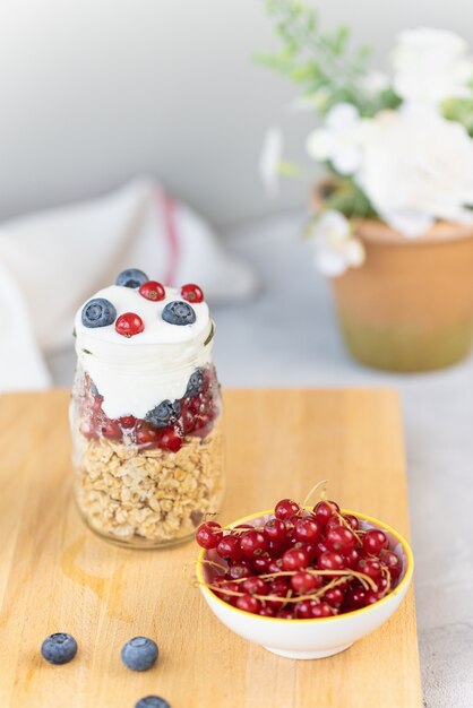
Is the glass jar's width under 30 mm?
No
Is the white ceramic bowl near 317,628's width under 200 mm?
Yes
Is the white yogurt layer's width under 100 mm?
Yes
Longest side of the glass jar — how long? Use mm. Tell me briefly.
close to 128 mm
